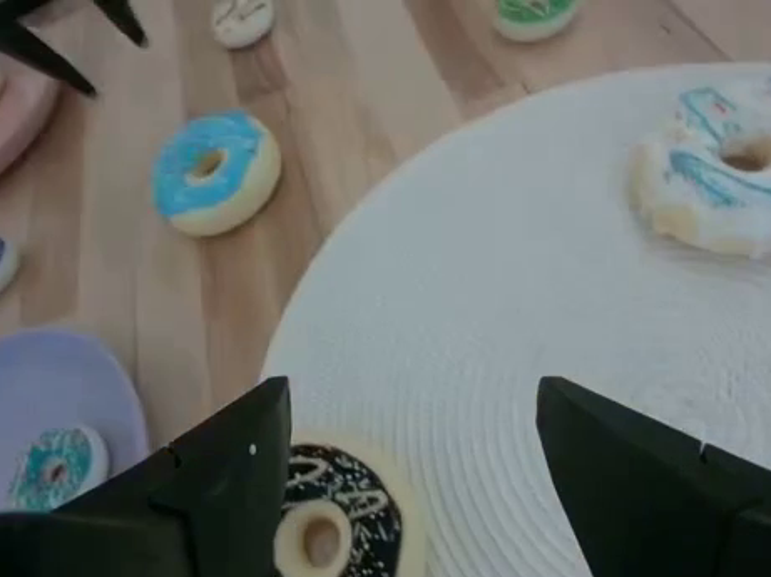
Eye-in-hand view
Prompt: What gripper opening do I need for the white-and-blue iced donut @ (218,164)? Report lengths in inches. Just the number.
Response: 3.1

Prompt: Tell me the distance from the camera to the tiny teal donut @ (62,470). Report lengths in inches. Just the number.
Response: 10.4

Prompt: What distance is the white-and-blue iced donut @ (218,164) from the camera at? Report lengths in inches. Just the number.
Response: 12.8

